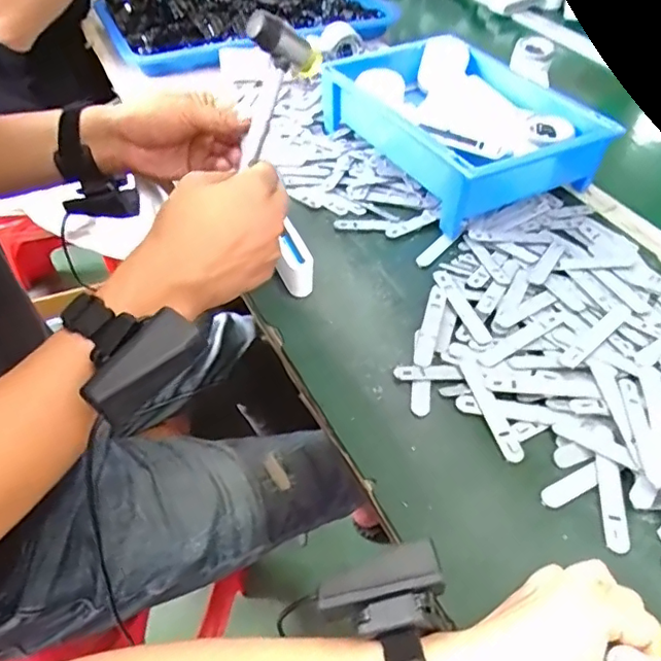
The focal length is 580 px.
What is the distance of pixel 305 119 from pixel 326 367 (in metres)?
0.44

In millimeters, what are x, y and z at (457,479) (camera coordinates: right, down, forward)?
(92, 108, 419)

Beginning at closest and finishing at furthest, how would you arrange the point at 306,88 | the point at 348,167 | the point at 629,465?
the point at 629,465 < the point at 348,167 < the point at 306,88

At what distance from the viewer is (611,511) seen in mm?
399

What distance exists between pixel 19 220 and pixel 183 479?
2.761ft

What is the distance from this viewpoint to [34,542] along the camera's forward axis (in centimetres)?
51.2

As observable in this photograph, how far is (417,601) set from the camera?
0.995ft

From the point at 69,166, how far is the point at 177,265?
0.23m

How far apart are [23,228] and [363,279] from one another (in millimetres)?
931

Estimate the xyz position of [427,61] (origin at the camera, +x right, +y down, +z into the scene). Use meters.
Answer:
(0.131, -0.364, 0.780)

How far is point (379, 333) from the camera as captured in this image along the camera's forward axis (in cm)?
51.9

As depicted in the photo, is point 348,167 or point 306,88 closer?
point 348,167

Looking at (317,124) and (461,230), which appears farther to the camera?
(317,124)

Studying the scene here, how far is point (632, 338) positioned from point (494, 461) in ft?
0.58

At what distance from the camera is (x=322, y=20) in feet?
3.39

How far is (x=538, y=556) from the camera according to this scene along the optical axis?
0.38 m

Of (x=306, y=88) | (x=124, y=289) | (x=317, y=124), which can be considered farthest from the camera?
(x=306, y=88)

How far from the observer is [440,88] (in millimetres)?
789

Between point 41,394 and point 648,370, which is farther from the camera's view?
point 648,370

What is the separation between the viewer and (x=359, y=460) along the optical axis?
0.43 m

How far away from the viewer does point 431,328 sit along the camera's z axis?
0.52 m

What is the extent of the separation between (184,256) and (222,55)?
2.057 ft

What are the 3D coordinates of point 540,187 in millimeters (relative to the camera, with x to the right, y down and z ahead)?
(233, -159, 643)
